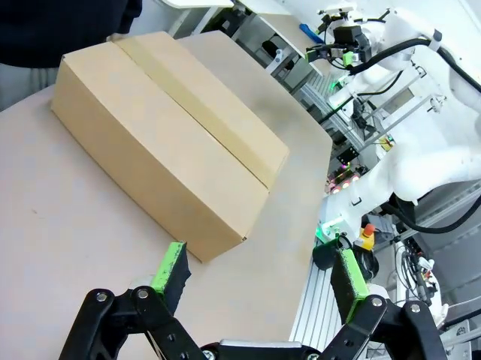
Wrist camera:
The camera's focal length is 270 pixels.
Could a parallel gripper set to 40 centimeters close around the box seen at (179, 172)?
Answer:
Yes.
